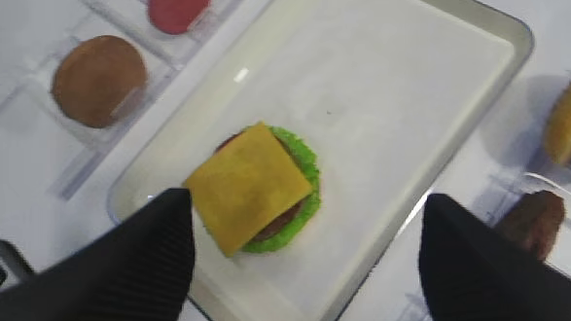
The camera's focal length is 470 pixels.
Query: Suppose the cheese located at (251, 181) is pushed on its right side, camera view. Does it slide toward the meat patty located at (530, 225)?
A) yes
B) no
Result: B
Query: In which direction, rightward or leftward from the camera, would a sideways sweep of the cheese bring it into contact with the meat patty?
A) rightward
B) leftward
Result: A
